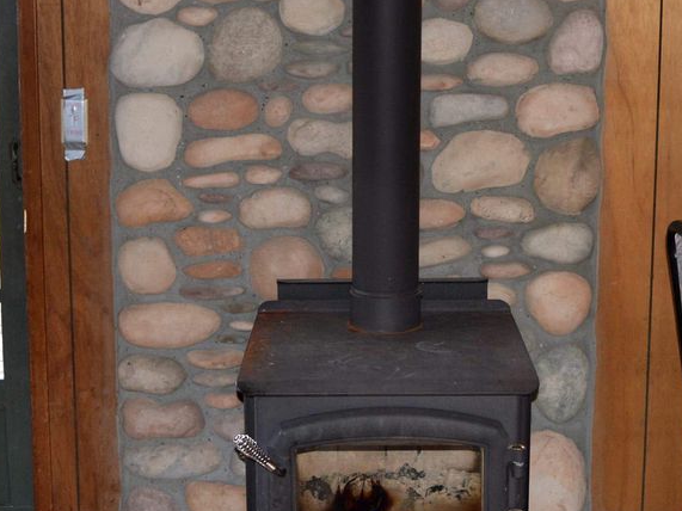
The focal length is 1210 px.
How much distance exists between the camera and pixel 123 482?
3.17 metres

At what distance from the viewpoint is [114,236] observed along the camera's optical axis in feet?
10.1

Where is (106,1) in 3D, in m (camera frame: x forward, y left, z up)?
(2.99, 0.57, 0.62)

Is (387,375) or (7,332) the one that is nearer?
(387,375)

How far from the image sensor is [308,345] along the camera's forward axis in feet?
8.63

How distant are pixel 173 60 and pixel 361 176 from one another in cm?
63

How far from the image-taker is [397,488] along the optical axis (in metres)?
2.50

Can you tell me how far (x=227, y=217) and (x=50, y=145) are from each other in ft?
1.59

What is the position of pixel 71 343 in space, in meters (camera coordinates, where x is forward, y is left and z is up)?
(3.16, 0.69, -0.23)

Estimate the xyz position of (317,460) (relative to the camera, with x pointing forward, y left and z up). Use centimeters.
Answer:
(248, 5, -42)

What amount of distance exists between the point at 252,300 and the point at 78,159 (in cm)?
56

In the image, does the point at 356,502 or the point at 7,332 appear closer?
the point at 356,502

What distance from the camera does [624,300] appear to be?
314 centimetres

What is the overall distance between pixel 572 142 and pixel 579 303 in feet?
1.35

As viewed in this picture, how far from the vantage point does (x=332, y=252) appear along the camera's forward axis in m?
3.04

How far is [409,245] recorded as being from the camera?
270 centimetres

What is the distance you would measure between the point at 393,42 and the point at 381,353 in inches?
26.2

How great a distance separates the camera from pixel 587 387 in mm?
3129

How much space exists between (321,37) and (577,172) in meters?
0.72

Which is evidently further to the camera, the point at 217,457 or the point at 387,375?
the point at 217,457

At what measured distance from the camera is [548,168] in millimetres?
3028
